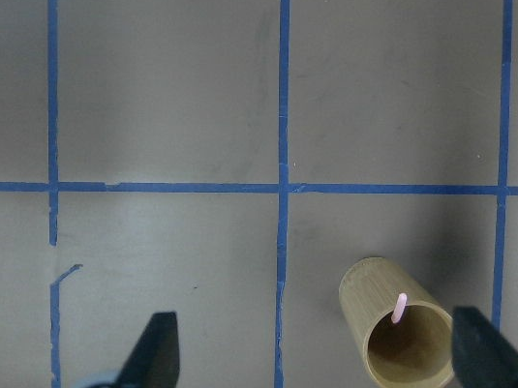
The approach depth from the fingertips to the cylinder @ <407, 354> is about 25.5 cm.
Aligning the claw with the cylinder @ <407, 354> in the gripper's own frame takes 11.0 cm right and 16.1 cm down.
